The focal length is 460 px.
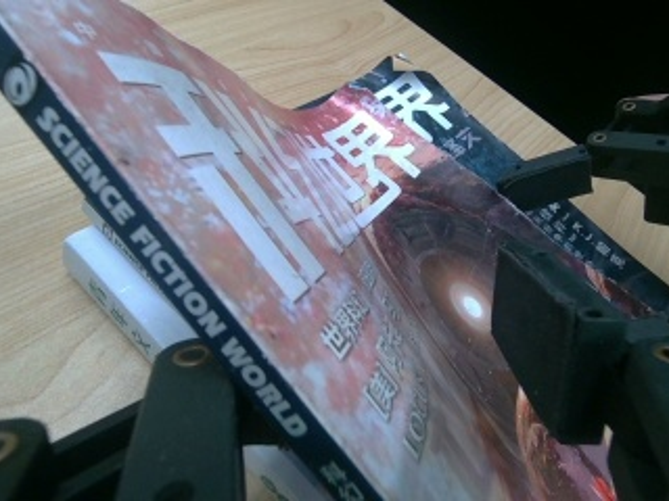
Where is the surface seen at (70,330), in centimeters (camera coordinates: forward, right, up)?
(15.4, -8.7, -2.7)

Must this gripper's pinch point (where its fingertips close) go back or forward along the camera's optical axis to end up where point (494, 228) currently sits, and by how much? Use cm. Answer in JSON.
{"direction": "forward", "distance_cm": 8.3}

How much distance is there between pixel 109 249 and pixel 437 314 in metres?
0.117

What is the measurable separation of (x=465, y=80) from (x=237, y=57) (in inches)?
6.77

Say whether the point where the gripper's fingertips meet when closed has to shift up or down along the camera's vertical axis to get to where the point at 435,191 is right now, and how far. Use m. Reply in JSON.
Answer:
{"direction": "up", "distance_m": 0.034}

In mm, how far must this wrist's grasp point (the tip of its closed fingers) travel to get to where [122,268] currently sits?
93

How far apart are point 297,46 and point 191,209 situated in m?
0.248

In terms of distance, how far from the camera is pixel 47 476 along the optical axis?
0.058 meters

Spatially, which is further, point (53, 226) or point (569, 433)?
point (53, 226)

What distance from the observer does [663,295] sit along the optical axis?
211 millimetres

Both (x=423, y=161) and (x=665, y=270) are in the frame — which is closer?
(x=423, y=161)

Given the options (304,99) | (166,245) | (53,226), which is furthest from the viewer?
(304,99)

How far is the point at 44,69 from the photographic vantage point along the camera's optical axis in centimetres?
5.8

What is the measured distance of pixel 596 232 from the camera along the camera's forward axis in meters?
0.227

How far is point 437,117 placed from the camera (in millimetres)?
240

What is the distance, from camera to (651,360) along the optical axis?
63 mm

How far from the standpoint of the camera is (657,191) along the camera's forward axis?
18.3 cm

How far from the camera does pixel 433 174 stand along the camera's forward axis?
20.4cm

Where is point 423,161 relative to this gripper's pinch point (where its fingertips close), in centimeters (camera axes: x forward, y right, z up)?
(9.4, 2.6, 4.8)

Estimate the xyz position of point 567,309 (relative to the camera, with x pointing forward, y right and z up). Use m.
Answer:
(0.072, 0.038, -0.010)

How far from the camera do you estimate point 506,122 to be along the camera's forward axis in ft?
1.061

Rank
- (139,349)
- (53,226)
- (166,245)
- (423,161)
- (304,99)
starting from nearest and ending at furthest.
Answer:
(166,245) < (139,349) < (53,226) < (423,161) < (304,99)

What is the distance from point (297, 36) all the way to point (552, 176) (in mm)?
195

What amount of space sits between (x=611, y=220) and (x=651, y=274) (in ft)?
0.268

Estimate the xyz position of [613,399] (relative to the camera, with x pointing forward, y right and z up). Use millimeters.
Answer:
(71, 45, -24)

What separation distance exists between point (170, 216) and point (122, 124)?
2.2 centimetres

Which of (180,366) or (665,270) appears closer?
(180,366)
